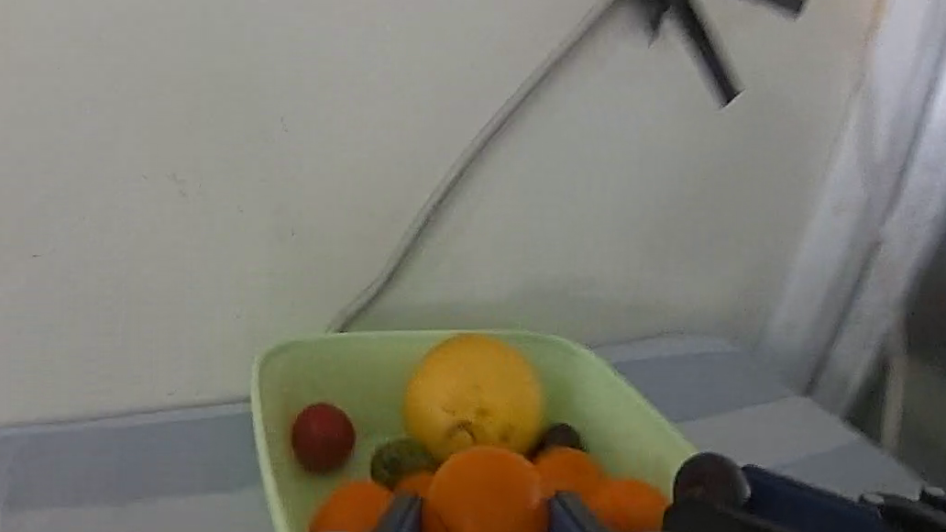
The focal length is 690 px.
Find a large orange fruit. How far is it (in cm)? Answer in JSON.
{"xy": [471, 395], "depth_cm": 29.6}
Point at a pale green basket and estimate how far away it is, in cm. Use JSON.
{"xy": [354, 370], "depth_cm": 32.4}
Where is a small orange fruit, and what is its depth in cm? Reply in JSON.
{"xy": [629, 506], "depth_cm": 26.2}
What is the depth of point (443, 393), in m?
0.296
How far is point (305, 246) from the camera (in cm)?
32.5
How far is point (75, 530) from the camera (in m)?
0.238
